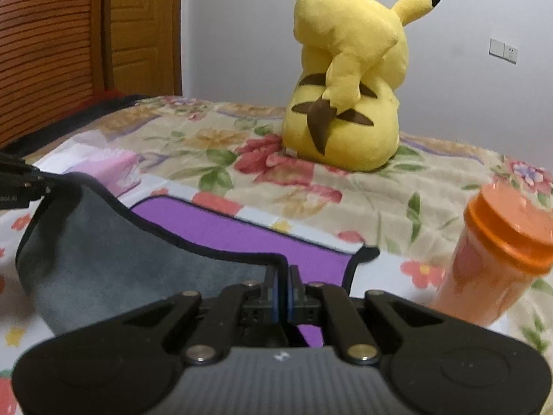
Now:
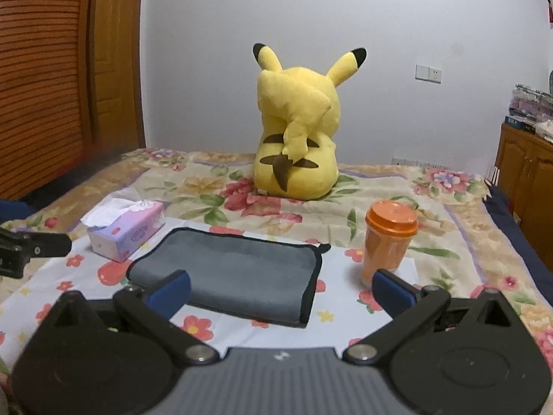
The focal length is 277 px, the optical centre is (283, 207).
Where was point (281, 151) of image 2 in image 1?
[321, 95]
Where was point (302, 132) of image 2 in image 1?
[354, 70]
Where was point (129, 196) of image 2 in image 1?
[95, 141]
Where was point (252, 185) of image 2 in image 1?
[280, 143]
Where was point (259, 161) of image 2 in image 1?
[291, 109]
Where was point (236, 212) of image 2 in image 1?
[249, 176]
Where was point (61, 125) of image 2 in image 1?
[67, 65]
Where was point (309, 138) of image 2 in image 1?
[364, 83]
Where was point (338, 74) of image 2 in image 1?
[406, 9]
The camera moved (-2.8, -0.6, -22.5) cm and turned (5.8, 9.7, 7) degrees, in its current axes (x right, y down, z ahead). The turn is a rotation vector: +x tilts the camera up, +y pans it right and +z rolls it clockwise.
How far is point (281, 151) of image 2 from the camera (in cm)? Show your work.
In image 1: (321, 95)
Lens distortion: too large to triangulate
Estimated depth: about 68.8 cm
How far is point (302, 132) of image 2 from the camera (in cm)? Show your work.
In image 1: (354, 70)
Lens distortion: too large to triangulate
Estimated depth: about 66.0 cm
